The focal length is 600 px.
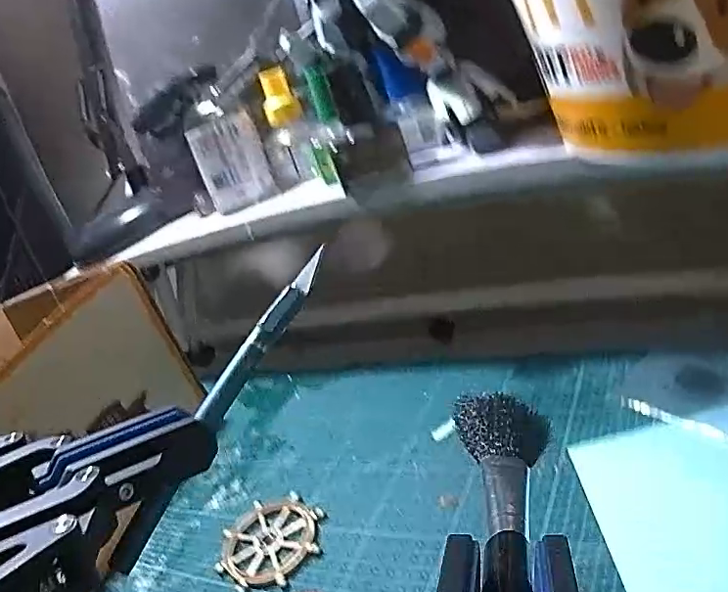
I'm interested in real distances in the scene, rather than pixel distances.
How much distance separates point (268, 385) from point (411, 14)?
12.47 inches

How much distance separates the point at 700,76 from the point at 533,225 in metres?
0.208

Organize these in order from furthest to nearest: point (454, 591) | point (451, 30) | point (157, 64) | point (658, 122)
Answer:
point (157, 64) > point (451, 30) > point (658, 122) > point (454, 591)

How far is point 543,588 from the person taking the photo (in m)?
0.092

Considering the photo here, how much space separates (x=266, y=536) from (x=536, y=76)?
0.330 metres

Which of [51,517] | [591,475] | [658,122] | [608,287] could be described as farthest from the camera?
[608,287]

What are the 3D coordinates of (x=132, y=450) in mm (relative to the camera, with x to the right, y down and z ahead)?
(-75, 45, 177)

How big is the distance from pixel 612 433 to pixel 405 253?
22.8cm

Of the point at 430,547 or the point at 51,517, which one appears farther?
the point at 430,547

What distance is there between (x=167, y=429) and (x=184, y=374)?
0.284m

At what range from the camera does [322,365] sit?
1.639ft

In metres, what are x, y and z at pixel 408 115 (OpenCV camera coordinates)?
(0.025, -0.117, 0.382)

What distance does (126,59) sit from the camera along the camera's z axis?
47.0 centimetres

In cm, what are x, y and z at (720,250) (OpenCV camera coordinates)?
(23.6, -3.9, 35.7)

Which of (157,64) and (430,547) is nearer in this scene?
(430,547)

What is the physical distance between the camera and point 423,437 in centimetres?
36.8

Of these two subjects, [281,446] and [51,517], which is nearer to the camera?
[51,517]

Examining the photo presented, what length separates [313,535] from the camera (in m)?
0.323

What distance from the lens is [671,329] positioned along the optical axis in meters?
0.362

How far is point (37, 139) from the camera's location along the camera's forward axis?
691 millimetres

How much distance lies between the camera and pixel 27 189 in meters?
0.637

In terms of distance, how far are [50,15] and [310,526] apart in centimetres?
66.6

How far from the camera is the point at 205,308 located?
2.019 feet
